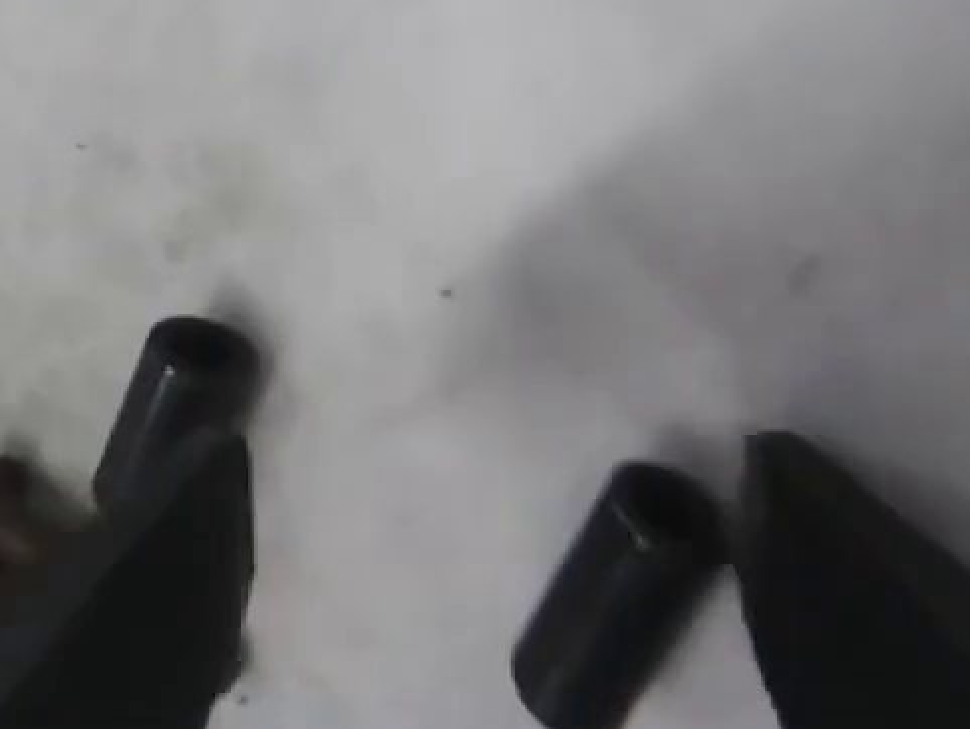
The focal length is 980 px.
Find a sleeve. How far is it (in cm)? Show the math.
Position in the image: (620, 599)
Edge pixels: (559, 568), (679, 639)
Size in the image = √((679 − 559)² + (639 − 568)²) = 139 px
Physical size ≈ 1.8 cm
Distance = focal length × physical size ÷ size in the image = 980 × 1.8 ÷ 139 = 12.7 cm
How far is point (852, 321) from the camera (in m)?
0.124
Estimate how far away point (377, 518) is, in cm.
16.5
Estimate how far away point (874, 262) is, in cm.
12.2
